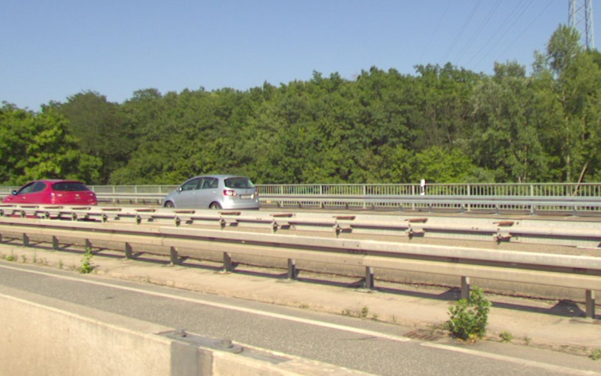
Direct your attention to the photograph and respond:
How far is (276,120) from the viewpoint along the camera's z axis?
55.0 meters

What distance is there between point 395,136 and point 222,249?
44.4 meters

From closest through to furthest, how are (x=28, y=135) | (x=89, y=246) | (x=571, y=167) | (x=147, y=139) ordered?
1. (x=89, y=246)
2. (x=571, y=167)
3. (x=28, y=135)
4. (x=147, y=139)

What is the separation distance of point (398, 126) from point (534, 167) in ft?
36.4

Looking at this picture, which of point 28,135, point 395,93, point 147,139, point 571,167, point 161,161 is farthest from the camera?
point 147,139

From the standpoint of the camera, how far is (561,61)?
43.7 meters

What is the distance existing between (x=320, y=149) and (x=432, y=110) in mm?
19900

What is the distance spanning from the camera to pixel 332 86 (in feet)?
208

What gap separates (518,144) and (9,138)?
4289 cm

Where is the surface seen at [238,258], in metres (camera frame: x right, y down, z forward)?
(-0.98, 1.10, 10.34)

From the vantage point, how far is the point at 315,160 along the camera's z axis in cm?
4866

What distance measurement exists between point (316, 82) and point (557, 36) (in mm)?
25672

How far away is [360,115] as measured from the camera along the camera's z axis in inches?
2135

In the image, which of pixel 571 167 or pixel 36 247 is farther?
pixel 571 167

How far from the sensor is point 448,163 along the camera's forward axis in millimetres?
46572

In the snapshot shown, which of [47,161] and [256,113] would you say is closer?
[256,113]

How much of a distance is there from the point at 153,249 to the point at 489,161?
3781 cm

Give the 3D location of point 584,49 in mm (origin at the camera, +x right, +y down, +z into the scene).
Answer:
(19434, -9245, 43008)

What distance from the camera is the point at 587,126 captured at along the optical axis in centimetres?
4798

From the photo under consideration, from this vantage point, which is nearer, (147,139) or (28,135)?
(28,135)

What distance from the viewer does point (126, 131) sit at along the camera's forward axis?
71.9m

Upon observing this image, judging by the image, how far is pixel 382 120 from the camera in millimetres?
51021

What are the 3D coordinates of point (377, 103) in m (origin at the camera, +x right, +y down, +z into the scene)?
(6.72, -7.17, 55.36)
